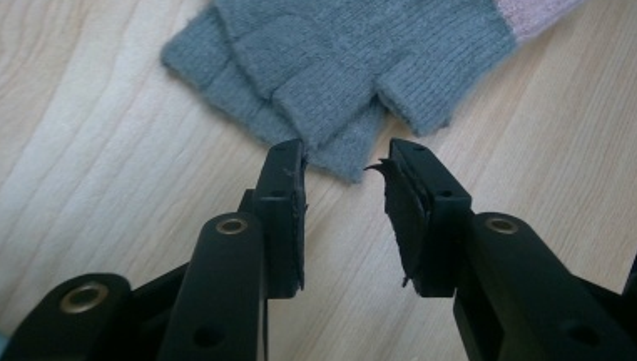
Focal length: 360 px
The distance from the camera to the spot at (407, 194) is 9.2 centimeters.
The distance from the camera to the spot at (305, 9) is 15.1 centimeters.
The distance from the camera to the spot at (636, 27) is 18.7 centimeters.
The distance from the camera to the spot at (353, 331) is 14.1 centimeters.
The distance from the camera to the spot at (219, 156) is 14.4 centimeters.
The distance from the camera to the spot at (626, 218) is 16.7 centimeters.
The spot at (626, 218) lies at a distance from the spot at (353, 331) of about 14.0 centimeters.
